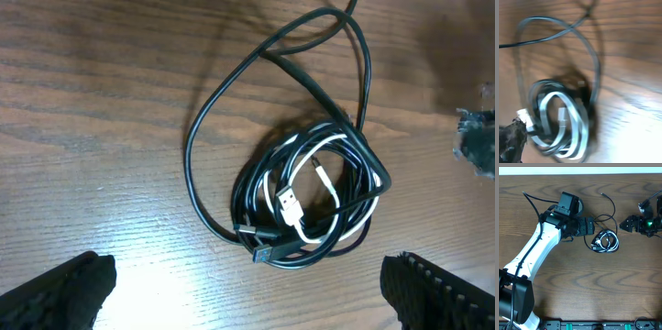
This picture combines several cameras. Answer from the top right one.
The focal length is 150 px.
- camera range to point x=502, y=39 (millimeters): 310
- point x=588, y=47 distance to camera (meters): 0.168
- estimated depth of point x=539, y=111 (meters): 0.224
